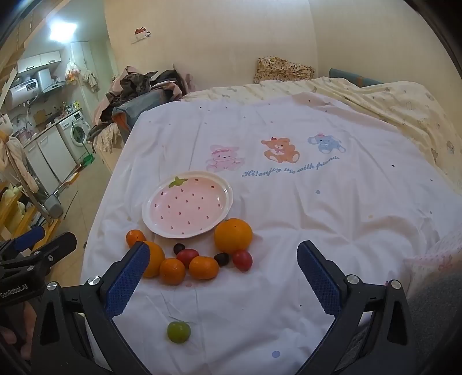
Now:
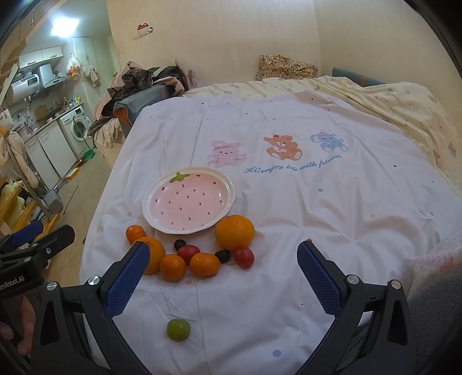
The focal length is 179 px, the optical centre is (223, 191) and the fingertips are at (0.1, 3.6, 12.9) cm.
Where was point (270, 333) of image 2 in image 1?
[268, 334]
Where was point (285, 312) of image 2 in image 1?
[283, 314]
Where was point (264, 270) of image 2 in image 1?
[262, 272]
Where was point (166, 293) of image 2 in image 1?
[166, 296]
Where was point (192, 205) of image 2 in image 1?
[191, 210]
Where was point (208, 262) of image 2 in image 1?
[207, 266]
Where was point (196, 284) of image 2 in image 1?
[195, 287]
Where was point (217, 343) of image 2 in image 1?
[217, 345]
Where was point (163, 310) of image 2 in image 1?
[164, 313]
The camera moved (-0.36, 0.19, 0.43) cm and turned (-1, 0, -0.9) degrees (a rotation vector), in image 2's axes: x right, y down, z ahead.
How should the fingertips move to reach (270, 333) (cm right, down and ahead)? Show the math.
Same point in image 1: (268, 334)
Lens distortion: too large to triangulate
Estimated depth ≈ 16.4 cm
Right of the camera ≈ 5.8 cm
Down from the camera ≈ 17.6 cm
Offset = (right, down, depth) - fingertips = (5.8, 17.6, 16.4) - (0.1, 3.6, 12.9) = (5.7, 14.0, 3.5) cm
Between the fingers? no
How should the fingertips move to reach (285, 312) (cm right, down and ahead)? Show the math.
Same point in image 1: (283, 314)
Lens distortion: too large to triangulate
Estimated depth ≈ 18.0 cm
Right of the camera ≈ 7.9 cm
Down from the camera ≈ 15.6 cm
Offset = (right, down, depth) - fingertips = (7.9, 15.6, 18.0) - (0.1, 3.6, 12.9) = (7.8, 12.0, 5.1) cm
Between the fingers? no
